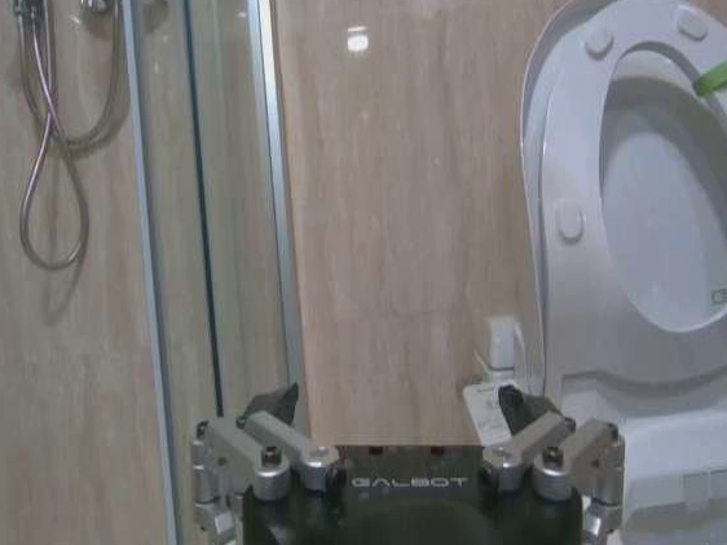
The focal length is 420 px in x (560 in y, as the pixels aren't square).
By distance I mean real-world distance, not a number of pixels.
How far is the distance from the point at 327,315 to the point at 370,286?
0.343ft

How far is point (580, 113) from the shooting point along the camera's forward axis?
22.84 inches

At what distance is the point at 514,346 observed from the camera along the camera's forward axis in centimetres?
71.7

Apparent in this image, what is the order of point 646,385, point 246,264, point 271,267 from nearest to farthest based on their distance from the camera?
point 646,385 → point 246,264 → point 271,267

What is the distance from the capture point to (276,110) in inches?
35.84

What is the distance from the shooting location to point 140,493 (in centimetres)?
96.8

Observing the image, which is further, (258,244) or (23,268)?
(23,268)

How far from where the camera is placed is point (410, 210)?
929mm

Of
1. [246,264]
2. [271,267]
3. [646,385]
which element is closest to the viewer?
[646,385]

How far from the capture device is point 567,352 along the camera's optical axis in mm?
536

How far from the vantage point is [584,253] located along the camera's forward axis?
544 mm

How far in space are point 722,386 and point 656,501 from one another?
0.15m

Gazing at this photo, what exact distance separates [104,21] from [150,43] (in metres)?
0.66

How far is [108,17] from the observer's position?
3.206 feet

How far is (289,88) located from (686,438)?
0.87m

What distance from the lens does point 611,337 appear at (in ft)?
1.74

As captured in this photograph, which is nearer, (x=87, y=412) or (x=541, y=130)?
(x=541, y=130)

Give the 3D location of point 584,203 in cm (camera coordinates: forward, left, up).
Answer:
(55.5, -30.0, 7.0)

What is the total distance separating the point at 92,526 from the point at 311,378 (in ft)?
1.82

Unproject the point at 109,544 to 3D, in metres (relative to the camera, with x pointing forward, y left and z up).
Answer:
(0.968, 0.567, -0.455)

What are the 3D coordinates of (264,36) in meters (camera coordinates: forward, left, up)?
(0.914, 0.214, 0.383)

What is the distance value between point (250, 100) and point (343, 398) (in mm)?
502

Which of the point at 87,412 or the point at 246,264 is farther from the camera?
the point at 87,412
